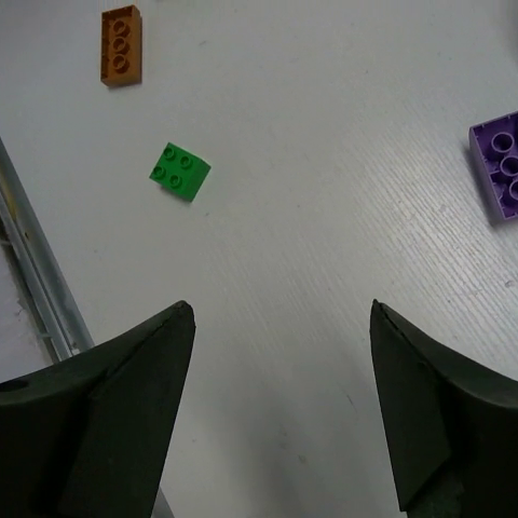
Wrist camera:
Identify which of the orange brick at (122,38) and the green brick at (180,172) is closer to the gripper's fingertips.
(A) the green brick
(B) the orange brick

A

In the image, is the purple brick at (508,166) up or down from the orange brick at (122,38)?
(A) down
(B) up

A

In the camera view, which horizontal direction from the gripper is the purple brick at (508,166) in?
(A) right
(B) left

A

